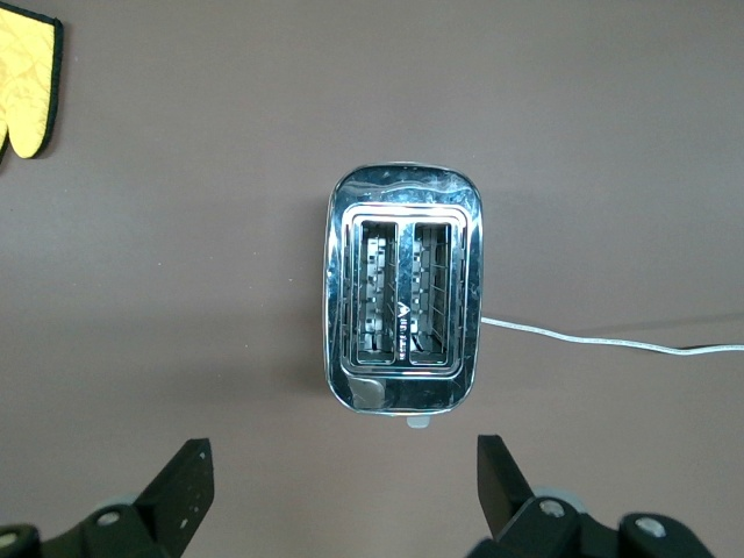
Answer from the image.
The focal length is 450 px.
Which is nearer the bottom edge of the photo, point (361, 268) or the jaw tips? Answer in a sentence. The jaw tips are closer to the bottom edge than point (361, 268).
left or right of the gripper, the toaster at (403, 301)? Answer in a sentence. In this image, the toaster at (403, 301) sits on the gripper's right.
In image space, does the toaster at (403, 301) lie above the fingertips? Yes.
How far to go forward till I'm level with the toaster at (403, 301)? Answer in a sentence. The forward offset of the toaster at (403, 301) from the gripper's fingertips along the gripper's pointing direction is 0.283 m.
